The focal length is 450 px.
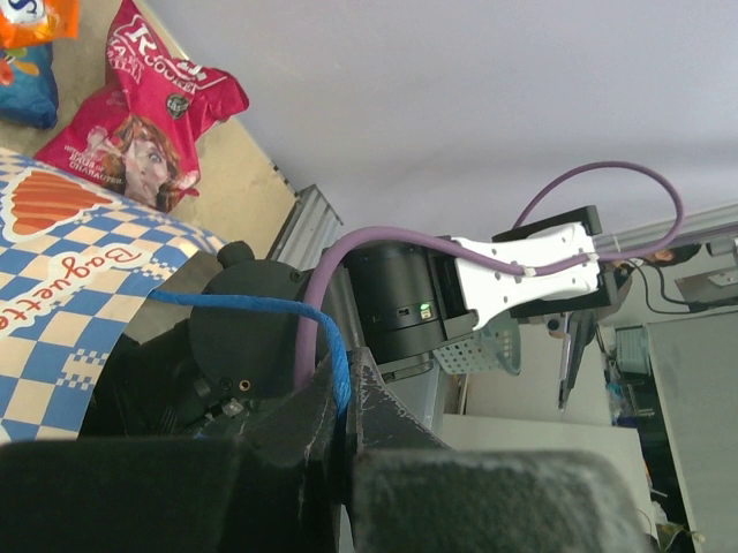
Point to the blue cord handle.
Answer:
[242, 304]

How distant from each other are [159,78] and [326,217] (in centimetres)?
39.0

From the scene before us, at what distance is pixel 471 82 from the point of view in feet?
2.072

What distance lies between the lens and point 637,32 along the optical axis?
0.544 m

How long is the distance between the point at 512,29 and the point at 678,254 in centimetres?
45.5

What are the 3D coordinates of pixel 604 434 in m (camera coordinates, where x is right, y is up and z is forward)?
(1.234, -0.829, 2.385)

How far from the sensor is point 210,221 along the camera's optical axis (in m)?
0.611

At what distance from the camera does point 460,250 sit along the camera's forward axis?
0.282 meters

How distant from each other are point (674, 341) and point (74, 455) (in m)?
3.393

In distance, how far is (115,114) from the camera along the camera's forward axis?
44.9cm

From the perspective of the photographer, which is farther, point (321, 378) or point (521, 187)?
point (521, 187)

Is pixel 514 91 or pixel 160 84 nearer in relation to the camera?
pixel 160 84

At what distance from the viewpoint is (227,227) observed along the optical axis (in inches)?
25.06

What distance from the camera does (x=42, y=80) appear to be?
0.412m

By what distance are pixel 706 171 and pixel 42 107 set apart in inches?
32.99

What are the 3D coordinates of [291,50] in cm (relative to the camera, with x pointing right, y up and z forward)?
(-12.2, 33.6, 64.9)

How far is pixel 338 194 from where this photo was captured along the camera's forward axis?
0.829 m

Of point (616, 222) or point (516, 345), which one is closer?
point (616, 222)
